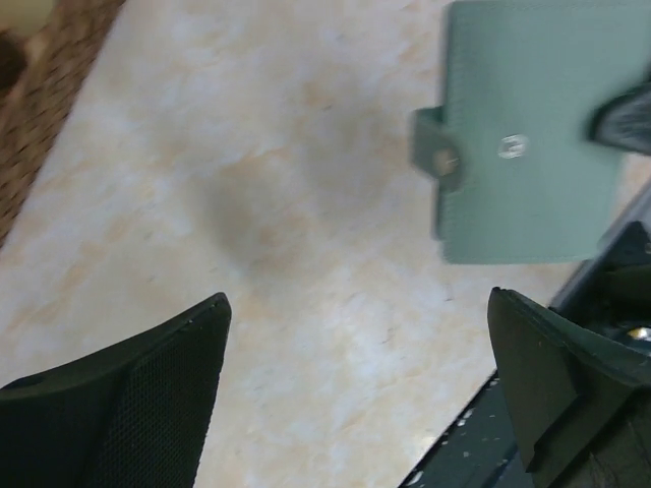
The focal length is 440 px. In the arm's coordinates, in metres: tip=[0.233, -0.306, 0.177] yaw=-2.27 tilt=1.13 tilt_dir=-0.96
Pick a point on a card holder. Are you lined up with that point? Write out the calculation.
Card holder: pixel (545, 56)
Where the gripper would land if lowered vertically: (248, 314)
Error right in the image ~ 0.055 m
Error up in the image ~ 0.089 m
Image right, in the arm's axes = (cos(yaw), sin(yaw)) = (cos(-2.27), sin(-2.27)) = (-0.644, -0.765)
Image up, in the arm's axes = (-sin(yaw), cos(yaw)) = (0.765, -0.644)
Move = error right * image right + error up * image up = 0.055 * (-0.644, -0.765) + 0.089 * (0.765, -0.644) = (0.033, -0.099) m
Goal = tip + move = (0.233, -0.306) + (0.033, -0.099) = (0.266, -0.405) m
Length of the move = sqrt(0.033**2 + (-0.099)**2) = 0.104 m
Lined up (within 0.02 m)? 0.104 >= 0.02, so no
